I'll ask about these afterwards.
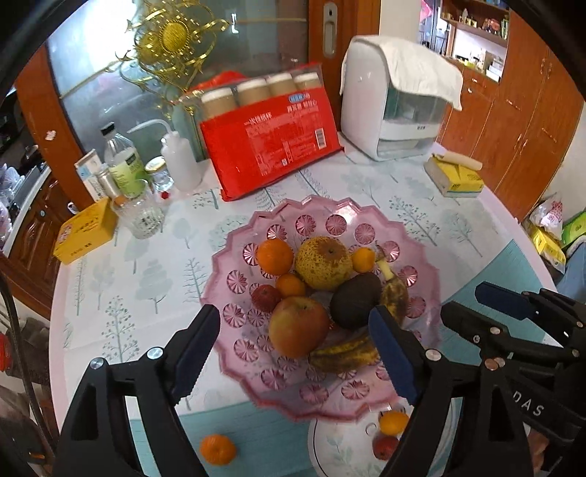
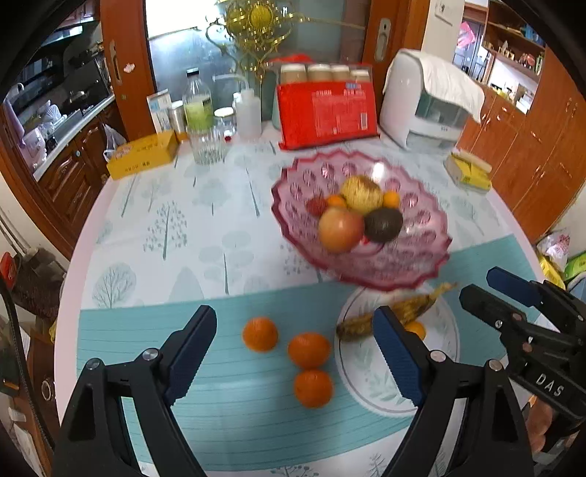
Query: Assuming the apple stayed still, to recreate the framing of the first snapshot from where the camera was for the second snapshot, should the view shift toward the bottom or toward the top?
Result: Toward the top.
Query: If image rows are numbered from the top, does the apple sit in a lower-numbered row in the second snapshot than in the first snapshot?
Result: Yes.
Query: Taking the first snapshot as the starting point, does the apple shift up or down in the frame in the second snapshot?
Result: Up.
